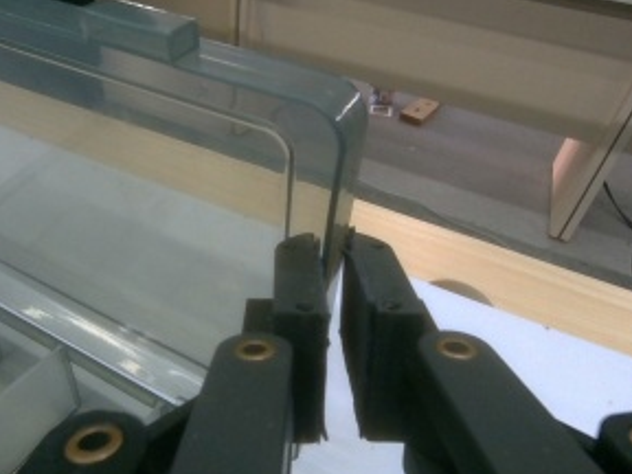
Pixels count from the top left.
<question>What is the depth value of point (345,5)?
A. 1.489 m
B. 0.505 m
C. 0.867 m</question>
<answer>A. 1.489 m</answer>
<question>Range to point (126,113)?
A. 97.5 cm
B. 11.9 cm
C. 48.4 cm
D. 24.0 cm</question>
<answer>B. 11.9 cm</answer>
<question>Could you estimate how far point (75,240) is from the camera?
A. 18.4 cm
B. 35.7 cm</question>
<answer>A. 18.4 cm</answer>
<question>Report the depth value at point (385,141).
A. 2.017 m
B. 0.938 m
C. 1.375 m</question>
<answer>A. 2.017 m</answer>
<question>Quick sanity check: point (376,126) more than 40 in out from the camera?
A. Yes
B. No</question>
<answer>A. Yes</answer>
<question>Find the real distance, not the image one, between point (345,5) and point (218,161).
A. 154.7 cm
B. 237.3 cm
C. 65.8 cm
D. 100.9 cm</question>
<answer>A. 154.7 cm</answer>
